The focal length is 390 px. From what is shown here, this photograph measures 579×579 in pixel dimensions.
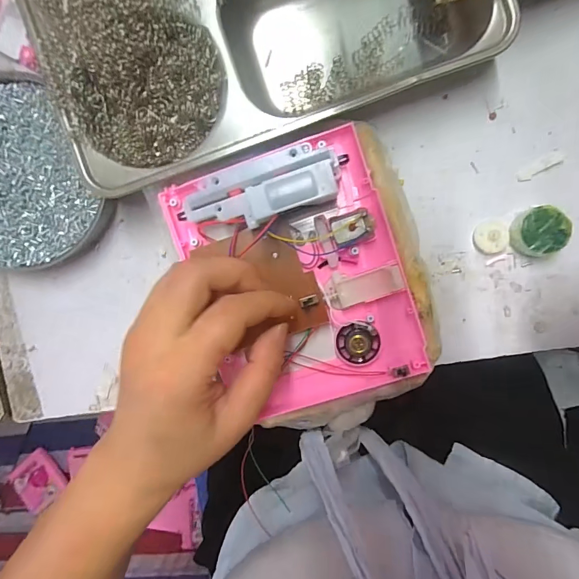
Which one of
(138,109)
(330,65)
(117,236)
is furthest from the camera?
(117,236)

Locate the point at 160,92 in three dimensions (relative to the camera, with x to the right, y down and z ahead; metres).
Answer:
(-0.081, -0.124, 0.242)

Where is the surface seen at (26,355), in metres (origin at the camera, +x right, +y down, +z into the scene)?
(-0.216, 0.054, 0.316)

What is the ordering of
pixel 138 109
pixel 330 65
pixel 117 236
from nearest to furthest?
pixel 138 109 < pixel 330 65 < pixel 117 236

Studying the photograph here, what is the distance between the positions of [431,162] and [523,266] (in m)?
0.099

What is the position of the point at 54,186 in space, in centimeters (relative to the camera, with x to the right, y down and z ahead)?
(-17.1, -7.5, 28.0)

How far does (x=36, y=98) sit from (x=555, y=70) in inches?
14.22

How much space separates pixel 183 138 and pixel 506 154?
0.221 meters

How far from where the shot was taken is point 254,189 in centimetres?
21.8

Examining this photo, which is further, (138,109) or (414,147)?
(414,147)

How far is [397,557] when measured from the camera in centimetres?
21.0

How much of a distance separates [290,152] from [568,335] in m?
0.227

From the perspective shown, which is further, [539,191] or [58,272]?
[58,272]

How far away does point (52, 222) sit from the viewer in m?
0.285

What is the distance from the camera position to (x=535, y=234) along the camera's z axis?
25.8 centimetres

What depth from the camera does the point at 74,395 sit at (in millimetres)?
323

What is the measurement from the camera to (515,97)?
0.266m

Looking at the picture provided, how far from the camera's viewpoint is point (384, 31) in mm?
265

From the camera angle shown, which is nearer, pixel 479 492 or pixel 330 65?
pixel 330 65

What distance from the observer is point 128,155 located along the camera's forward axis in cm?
24.8

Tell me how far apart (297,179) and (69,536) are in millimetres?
240

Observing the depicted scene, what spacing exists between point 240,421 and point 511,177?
243 mm

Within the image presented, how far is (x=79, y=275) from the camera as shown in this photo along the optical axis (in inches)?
12.18
